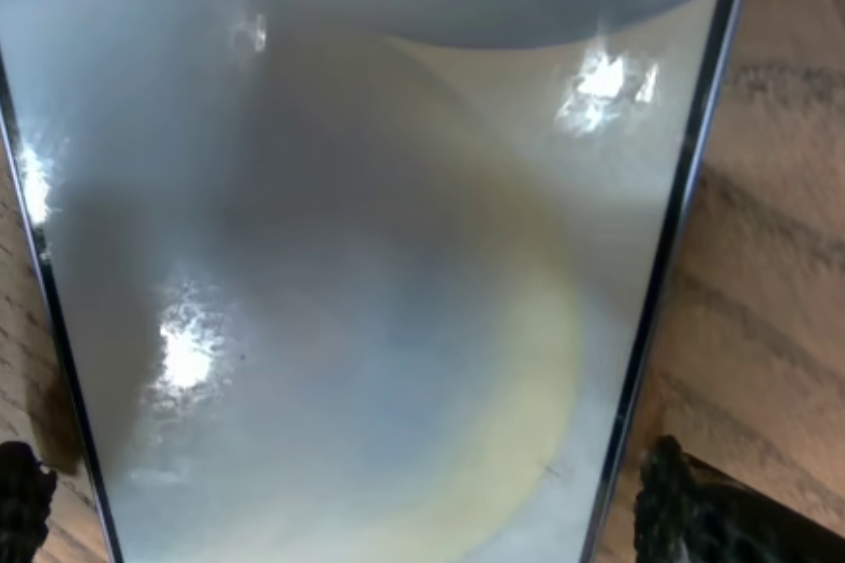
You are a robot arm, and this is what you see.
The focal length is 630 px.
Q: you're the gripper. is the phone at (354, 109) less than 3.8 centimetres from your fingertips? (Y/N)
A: N.
